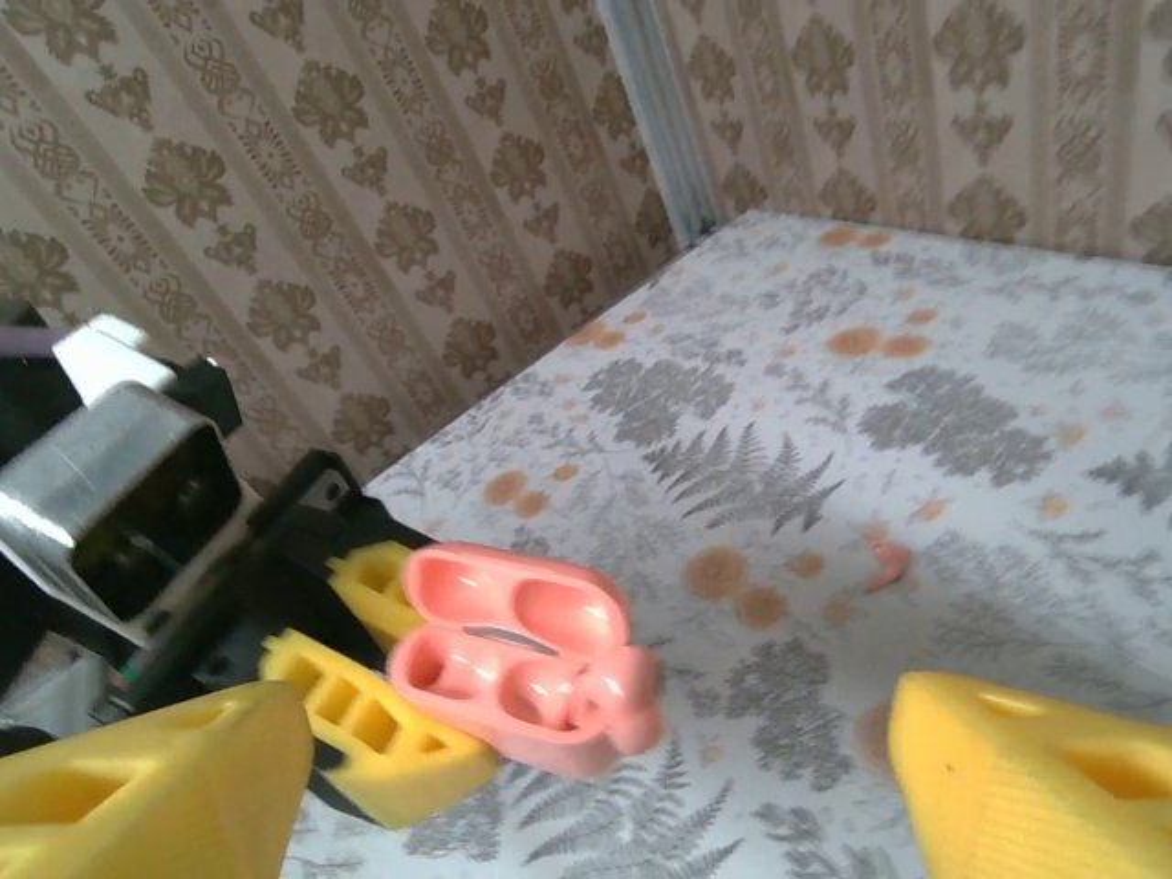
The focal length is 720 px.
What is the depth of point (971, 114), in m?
0.55
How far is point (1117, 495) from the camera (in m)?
0.38
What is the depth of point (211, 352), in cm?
65.0
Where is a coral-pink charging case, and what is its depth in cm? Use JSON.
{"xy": [568, 713], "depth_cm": 16.0}
